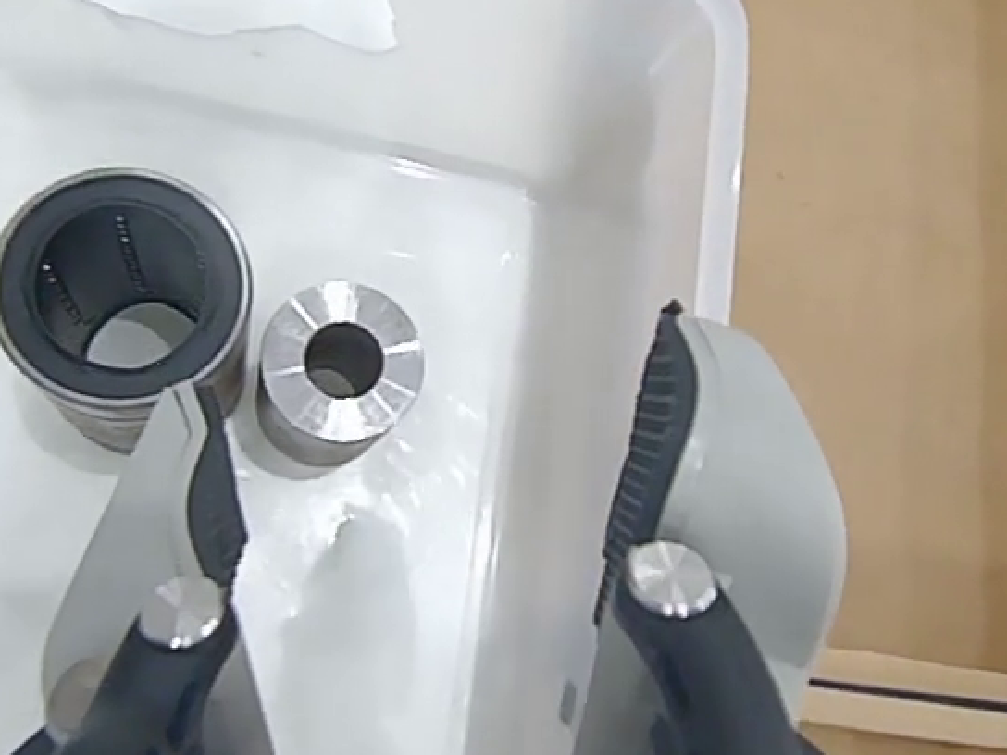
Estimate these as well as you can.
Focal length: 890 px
Q1. Where should a text box go to avoid covering the cardboard box at pixel (909, 226), left or right?
A1. left

Q2. If a curtain were drawn across the photo starting from the left edge, would the cardboard box at pixel (909, 226) be hidden before the centre is?
A2. no

